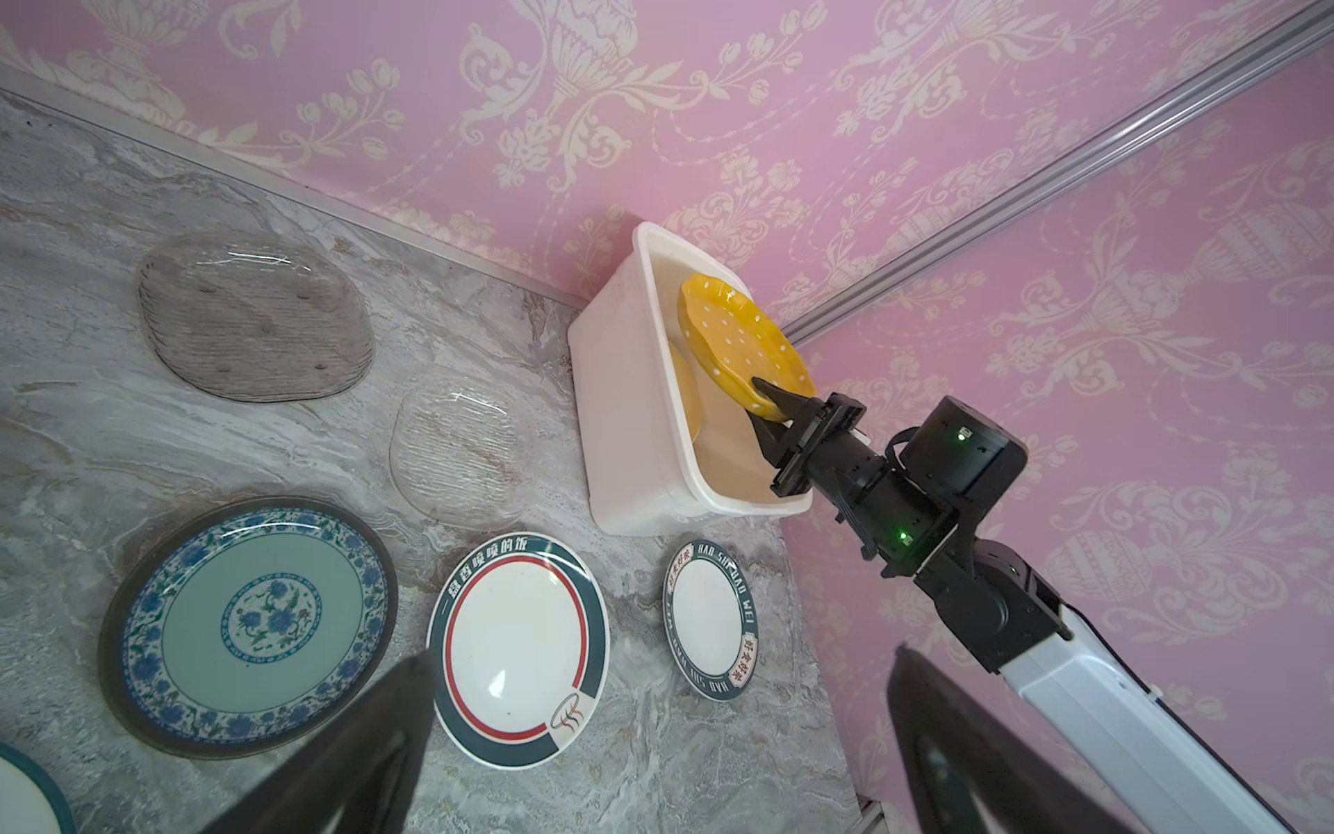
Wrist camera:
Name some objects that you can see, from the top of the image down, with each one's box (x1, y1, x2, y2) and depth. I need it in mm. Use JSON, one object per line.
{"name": "white plastic bin", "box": [568, 222, 812, 535], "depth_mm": 496}
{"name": "clear glass plate", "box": [390, 374, 533, 532], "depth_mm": 471}
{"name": "blue floral plate", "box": [99, 497, 397, 758], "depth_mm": 314}
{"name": "white plate", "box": [427, 532, 609, 769], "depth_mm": 435}
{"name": "white plate", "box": [664, 540, 758, 701], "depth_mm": 612}

